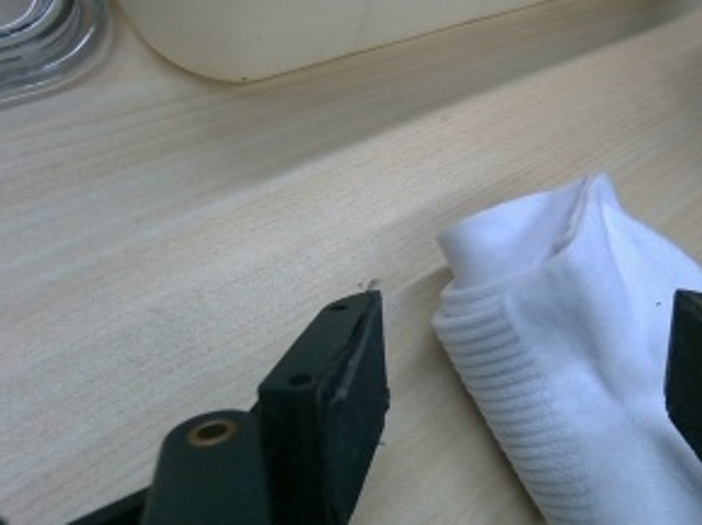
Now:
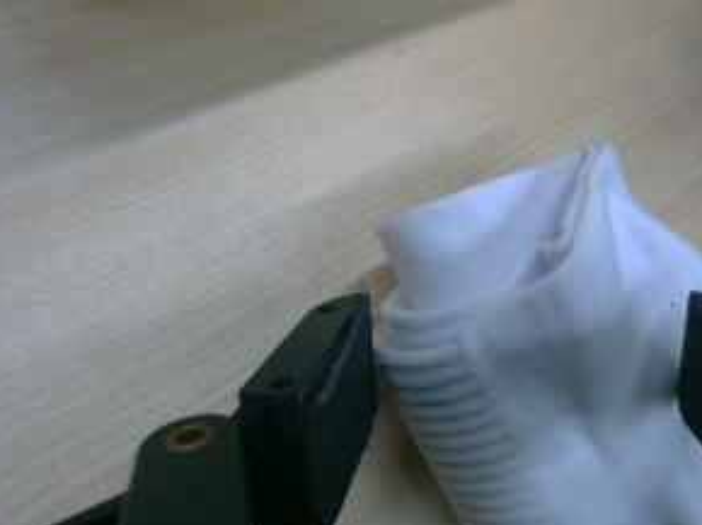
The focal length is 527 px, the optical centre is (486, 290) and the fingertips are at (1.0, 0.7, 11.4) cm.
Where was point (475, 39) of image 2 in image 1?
[500, 107]
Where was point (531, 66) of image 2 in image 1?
[544, 125]
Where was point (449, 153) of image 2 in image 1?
[484, 190]
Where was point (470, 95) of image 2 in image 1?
[498, 147]
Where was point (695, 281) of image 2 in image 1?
[683, 282]
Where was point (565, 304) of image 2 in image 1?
[573, 272]
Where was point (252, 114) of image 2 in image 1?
[342, 165]
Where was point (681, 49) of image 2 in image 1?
[665, 108]
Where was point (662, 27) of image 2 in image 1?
[648, 91]
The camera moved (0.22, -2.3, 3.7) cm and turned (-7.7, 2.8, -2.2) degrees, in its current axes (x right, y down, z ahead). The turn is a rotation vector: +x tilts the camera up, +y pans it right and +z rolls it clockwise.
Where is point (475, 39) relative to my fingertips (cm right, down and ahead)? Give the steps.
Match in image 1: (500, 107)
Lens distortion: small
Corrected for the turn = (500, 107) rotated by (7.7, -2.8, 2.2) degrees = (483, 24)
Disparity in y = 24 - 39 = -15 px
Pixels from centre = 24 - 290 = -266 px
Depth = (focal length × move down - pixels from centre × move ahead) / disparity = (527 × (-2.3) - (-266) × 3.7) / (-15) = (-1212.1 - (-984.2)) / (-15) = -227.9 / (-15) = 15.2 cm
Right of the camera = (x - centre x) × depth / focal length = (475 - 486) × 15.2 / 527 = -0.3 cm
Down from the camera = (y - centre y) × depth / focal length = (39 - 290) × 15.2 / 527 = -7.2 cm
From the fingertips = (right, down, depth) - fingertips = (-0.3, -7.2, 15.2) - (1.0, 0.7, 11.4) = (-1.3, -7.9, 3.8) cm
Would closing now pinch that exact spot? no
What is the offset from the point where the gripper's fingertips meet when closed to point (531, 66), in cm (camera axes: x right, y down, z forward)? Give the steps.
Match in image 1: (544, 125)
Lens distortion: small
Corrected for the turn = (544, 125) rotated by (7.7, -2.8, 2.2) degrees = (528, 46)
Disparity in y = 46 - 66 = -20 px
Pixels from centre = 46 - 290 = -244 px
Depth = (focal length × move down - pixels from centre × move ahead) / disparity = (527 × (-2.3) - (-244) × 3.7) / (-20) = (-1212.1 - (-902.8)) / (-20) = -309.3 / (-20) = 15.5 cm
Right of the camera = (x - centre x) × depth / focal length = (531 - 486) × 15.5 / 527 = 1.3 cm
Down from the camera = (y - centre y) × depth / focal length = (66 - 290) × 15.5 / 527 = -6.6 cm
From the fingertips = (right, down, depth) - fingertips = (1.3, -6.6, 15.5) - (1.0, 0.7, 11.4) = (0.3, -7.3, 4.1) cm
Would closing now pinch that exact spot? no
